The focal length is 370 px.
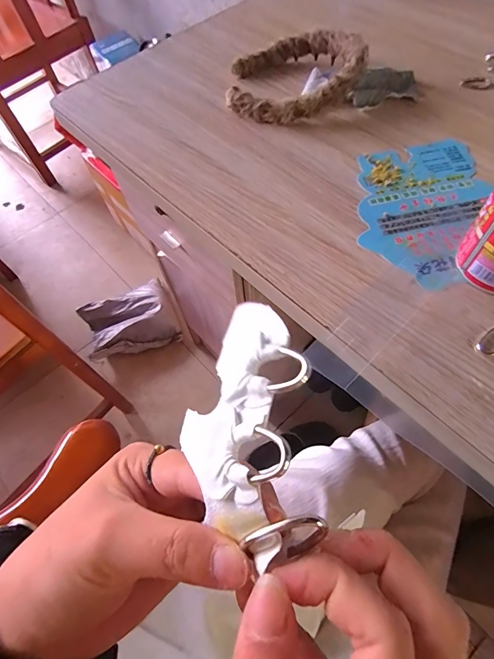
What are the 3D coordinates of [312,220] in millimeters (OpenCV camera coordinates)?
(60, -100, 341)

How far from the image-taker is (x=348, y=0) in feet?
1.892

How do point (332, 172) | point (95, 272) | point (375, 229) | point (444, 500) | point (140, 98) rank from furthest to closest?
point (95, 272) > point (444, 500) > point (140, 98) > point (332, 172) > point (375, 229)

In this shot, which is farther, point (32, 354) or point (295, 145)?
point (32, 354)

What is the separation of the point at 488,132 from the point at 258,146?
9.65 inches

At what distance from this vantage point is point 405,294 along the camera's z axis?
0.302m

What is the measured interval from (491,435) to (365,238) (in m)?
0.184

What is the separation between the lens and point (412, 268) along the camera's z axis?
0.315 m

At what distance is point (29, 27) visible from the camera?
1197 mm

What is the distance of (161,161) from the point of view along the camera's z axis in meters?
0.392

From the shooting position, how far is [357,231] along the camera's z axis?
13.26 inches

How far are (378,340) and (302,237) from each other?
11.8cm

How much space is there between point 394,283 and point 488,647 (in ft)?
2.706

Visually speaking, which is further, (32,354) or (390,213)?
(32,354)

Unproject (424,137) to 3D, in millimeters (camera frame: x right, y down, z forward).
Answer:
(190, -204, 393)

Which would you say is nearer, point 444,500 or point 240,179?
point 240,179

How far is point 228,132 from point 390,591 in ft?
1.404

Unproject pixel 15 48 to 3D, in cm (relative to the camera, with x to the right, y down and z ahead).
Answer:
(-79.1, -96.1, 127.2)

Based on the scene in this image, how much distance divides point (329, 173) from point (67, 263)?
3.751 feet

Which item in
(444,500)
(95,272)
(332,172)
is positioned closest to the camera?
(332,172)

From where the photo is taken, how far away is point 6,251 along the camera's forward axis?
1336mm

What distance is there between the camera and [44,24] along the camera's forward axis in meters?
1.472

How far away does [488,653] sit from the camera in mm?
699
